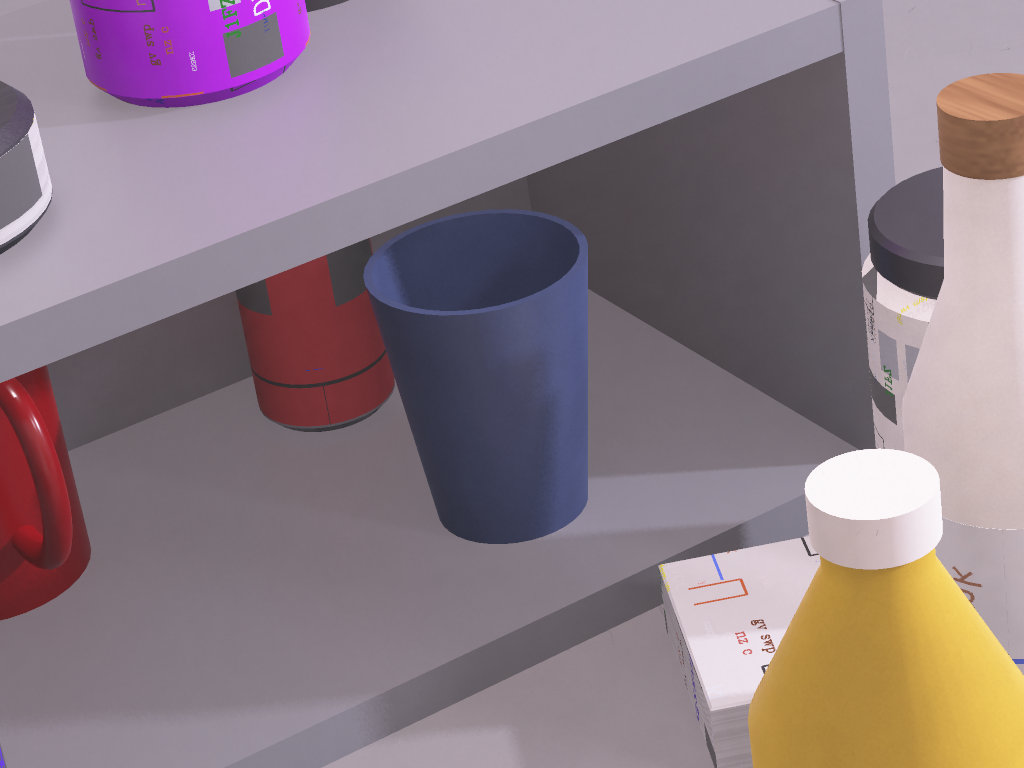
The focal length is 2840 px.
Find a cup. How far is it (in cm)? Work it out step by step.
Position in the image: (491, 366)
Opposite edges: (475, 211), (475, 541)
Span in the image = 541 - 211 = 330 px
Physical span ≈ 11.5 cm
Depth = focal length * physical span / span in the image = 2840 * 11.5 / 330 = 99.0 cm
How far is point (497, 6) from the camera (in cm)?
95.5
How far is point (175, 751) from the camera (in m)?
0.906
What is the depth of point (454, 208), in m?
1.142
